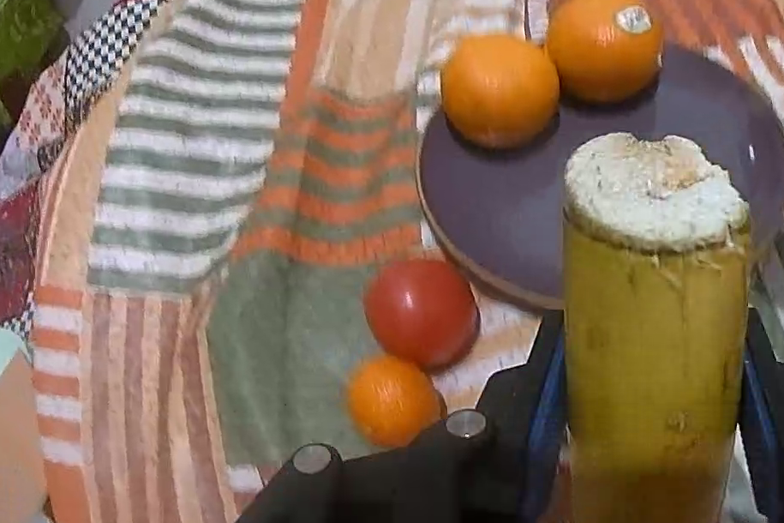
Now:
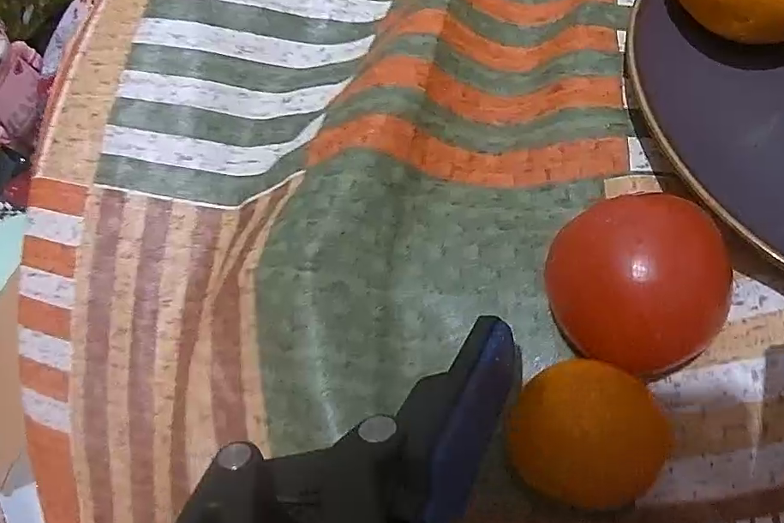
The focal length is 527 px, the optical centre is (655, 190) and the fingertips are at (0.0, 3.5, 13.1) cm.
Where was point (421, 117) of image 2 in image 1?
[295, 226]
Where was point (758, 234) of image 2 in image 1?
[500, 276]
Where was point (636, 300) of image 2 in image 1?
[406, 318]
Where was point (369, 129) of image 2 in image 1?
[265, 237]
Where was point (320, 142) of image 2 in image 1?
[237, 248]
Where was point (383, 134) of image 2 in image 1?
[274, 238]
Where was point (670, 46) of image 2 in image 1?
[445, 158]
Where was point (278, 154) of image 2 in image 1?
[211, 258]
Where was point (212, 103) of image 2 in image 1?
[162, 226]
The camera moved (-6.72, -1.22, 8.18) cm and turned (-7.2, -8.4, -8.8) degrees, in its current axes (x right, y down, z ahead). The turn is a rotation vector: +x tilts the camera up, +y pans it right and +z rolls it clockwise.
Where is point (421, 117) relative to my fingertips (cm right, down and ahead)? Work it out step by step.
Match in image 1: (295, 226)
Lens distortion: too large to triangulate
Depth ≈ 15.3 cm
Right of the camera ≈ -7.3 cm
Down from the camera ≈ -2.3 cm
Offset = (right, down, depth) − fingertips = (-7.3, -2.3, 15.3) − (0.0, 3.5, 13.1) = (-7.3, -5.8, 2.2) cm
Between the fingers? no
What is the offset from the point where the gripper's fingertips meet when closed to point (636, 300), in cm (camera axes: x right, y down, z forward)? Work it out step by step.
Match in image 1: (406, 318)
Lens distortion: too large to triangulate
Depth ≈ 11.2 cm
Right of the camera = (x − centre x) × depth / focal length = (636 − 655) × 11.2 / 527 = -0.4 cm
Down from the camera = (y − centre y) × depth / focal length = (300 − 190) × 11.2 / 527 = 2.3 cm
Offset = (right, down, depth) − fingertips = (-0.4, 2.3, 11.2) − (0.0, 3.5, 13.1) = (-0.4, -1.2, -1.9) cm
Between the fingers? maybe
